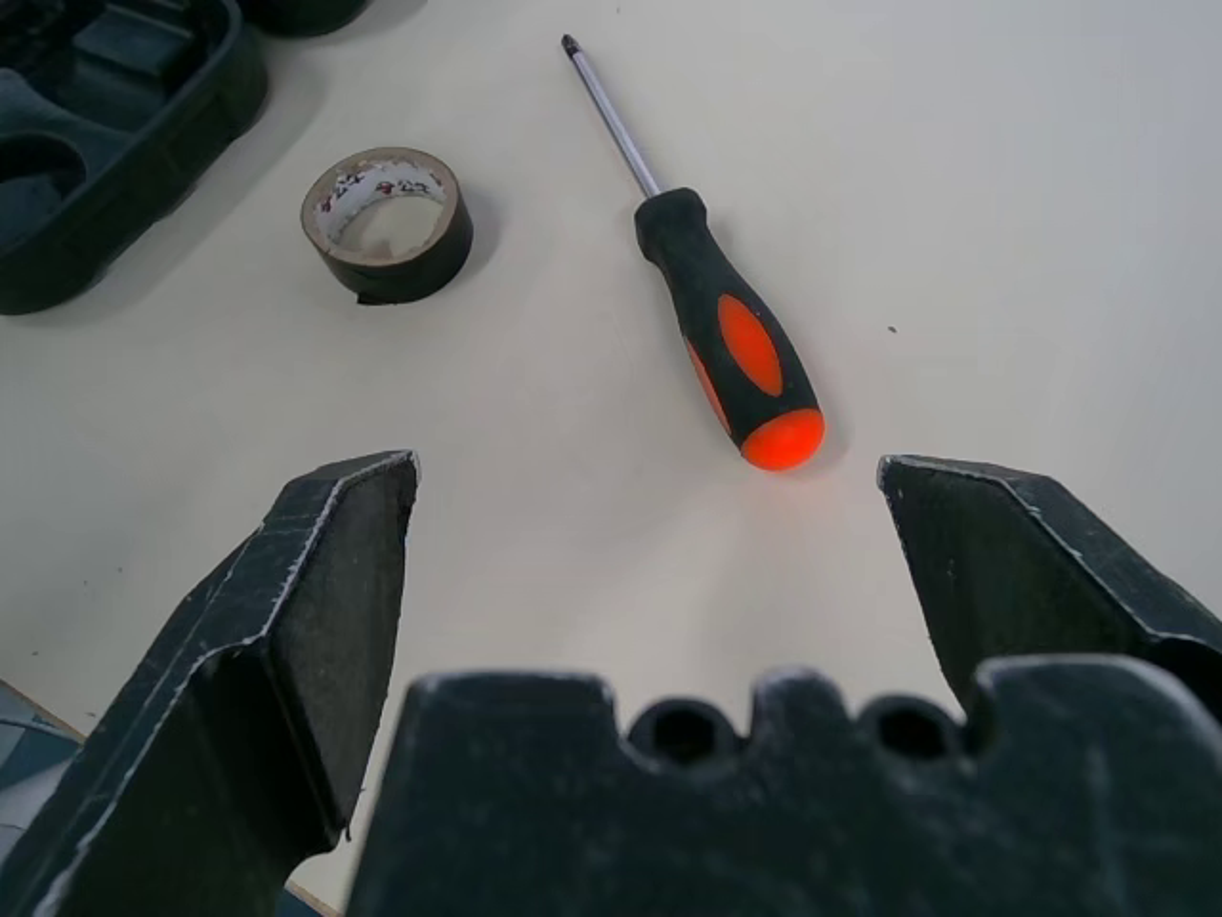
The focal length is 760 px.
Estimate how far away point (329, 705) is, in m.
0.067
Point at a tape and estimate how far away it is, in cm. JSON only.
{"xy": [388, 268], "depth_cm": 23.0}
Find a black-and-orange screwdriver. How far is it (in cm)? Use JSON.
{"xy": [749, 367], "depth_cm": 19.6}
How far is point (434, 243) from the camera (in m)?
0.232
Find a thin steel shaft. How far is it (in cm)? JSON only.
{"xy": [569, 46], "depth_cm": 28.3}
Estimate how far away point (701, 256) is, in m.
0.219
